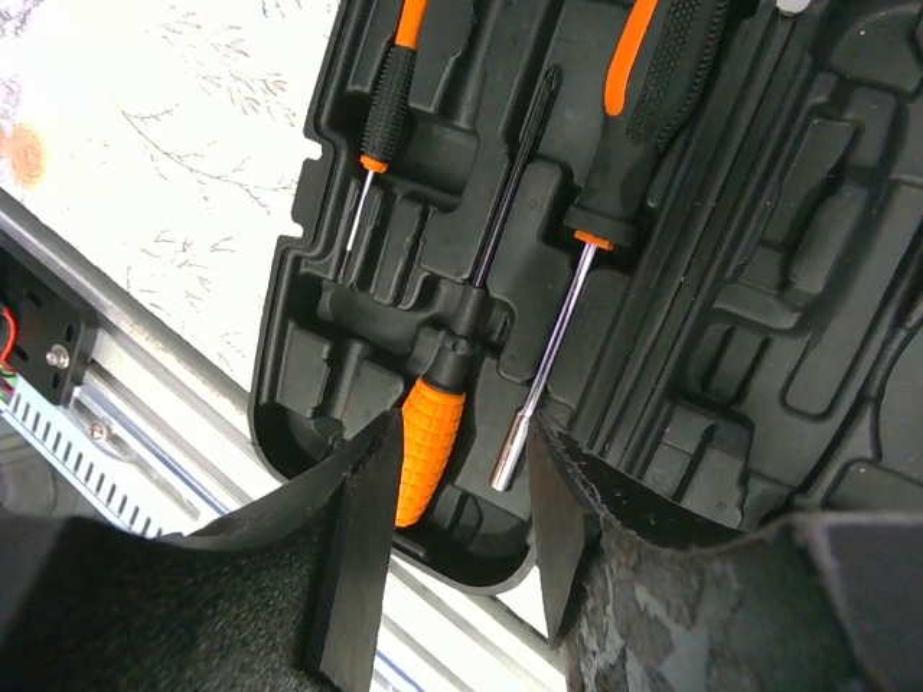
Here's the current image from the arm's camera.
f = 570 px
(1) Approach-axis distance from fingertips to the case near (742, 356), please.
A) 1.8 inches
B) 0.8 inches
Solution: A
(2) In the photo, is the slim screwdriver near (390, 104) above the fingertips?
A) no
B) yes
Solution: B
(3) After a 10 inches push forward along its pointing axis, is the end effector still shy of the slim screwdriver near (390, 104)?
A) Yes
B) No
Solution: B
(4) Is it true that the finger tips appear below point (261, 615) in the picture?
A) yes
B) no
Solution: B
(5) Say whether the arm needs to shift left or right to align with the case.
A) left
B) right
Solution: B
